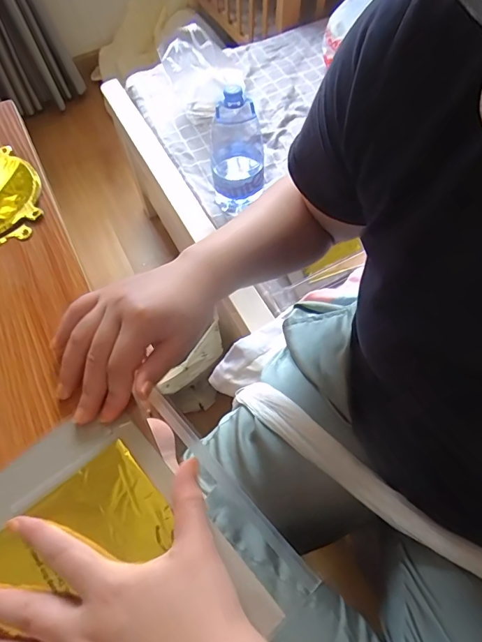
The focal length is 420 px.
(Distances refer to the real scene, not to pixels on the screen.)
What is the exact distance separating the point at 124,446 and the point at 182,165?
0.754 m

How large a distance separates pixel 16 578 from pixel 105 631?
0.261 ft

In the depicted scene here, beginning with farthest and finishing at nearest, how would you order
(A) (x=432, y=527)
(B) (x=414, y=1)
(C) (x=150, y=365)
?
(A) (x=432, y=527) > (C) (x=150, y=365) > (B) (x=414, y=1)

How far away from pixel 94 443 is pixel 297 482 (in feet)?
0.917

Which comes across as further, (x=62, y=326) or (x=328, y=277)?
(x=328, y=277)

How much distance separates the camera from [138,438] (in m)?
0.304

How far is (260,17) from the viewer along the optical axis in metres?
1.348

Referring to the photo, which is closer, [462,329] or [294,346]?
[462,329]

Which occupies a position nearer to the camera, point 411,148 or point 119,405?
point 411,148

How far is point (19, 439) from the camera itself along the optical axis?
0.998 feet

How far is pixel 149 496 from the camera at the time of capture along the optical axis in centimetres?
28.6

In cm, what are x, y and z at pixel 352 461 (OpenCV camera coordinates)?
(12.0, 15.2, 45.6)

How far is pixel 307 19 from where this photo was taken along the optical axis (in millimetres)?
1188

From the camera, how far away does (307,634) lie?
0.369 meters

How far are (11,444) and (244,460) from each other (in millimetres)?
266

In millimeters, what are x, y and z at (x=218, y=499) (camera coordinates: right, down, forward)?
(-25, 197, 464)

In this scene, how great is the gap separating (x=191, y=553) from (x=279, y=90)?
1.058 meters

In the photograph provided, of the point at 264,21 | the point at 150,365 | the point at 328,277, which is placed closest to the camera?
the point at 150,365

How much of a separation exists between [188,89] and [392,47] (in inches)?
34.48

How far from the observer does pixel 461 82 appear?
0.219 metres

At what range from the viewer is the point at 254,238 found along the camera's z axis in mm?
422

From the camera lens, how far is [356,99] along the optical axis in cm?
26.8

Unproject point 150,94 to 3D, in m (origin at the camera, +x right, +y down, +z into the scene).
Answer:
(-0.220, -0.550, 1.027)
